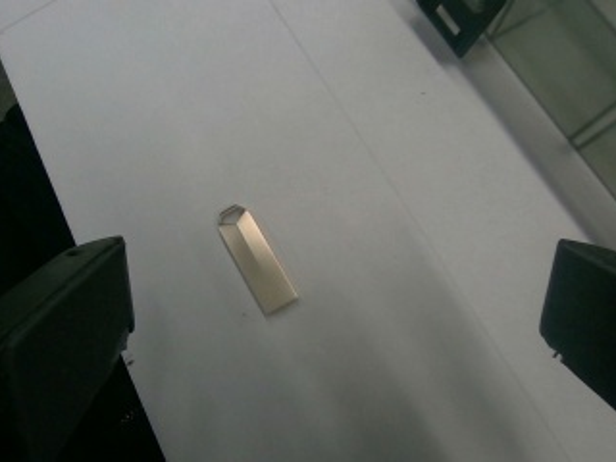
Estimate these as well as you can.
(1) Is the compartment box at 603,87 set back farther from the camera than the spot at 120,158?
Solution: no
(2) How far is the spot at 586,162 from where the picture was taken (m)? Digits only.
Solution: 0.140
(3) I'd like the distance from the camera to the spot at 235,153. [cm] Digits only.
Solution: 15.2
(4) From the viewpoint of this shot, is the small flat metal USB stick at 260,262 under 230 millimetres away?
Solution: yes
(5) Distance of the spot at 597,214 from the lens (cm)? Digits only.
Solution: 13.7
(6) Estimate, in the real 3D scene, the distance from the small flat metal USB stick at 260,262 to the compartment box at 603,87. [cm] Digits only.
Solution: 11.2
